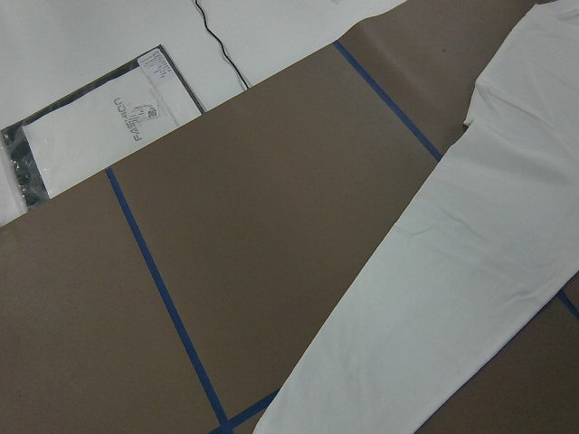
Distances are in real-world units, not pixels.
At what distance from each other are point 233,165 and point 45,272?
29.3 centimetres

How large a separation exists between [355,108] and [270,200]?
187 millimetres

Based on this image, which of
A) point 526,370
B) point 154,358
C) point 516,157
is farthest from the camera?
point 516,157

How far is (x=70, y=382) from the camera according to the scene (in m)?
0.508

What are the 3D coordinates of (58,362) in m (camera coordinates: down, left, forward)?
(0.177, 0.287, 0.519)

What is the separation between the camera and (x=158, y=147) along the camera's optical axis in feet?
2.052

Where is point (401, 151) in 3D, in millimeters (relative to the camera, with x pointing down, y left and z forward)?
(-93, -152, 574)

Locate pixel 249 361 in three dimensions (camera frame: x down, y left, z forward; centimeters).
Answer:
(16.6, 4.8, 49.3)

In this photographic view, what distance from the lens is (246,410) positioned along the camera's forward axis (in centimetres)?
47.3

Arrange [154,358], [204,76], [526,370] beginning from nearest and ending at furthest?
1. [526,370]
2. [154,358]
3. [204,76]

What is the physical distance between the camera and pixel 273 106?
0.629 m

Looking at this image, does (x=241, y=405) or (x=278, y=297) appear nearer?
(x=241, y=405)

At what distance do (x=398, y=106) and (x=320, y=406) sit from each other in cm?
41.2

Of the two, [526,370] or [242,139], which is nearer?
[526,370]

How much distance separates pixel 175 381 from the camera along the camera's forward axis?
494 millimetres

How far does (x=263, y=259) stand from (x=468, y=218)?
0.860 ft

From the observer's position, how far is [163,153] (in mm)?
620

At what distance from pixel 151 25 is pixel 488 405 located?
0.891 m

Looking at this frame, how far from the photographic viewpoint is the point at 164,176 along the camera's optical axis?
0.605m

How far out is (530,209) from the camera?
521 millimetres

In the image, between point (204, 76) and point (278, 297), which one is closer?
point (278, 297)

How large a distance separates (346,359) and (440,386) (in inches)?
4.07

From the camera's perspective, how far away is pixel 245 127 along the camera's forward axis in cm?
62.0
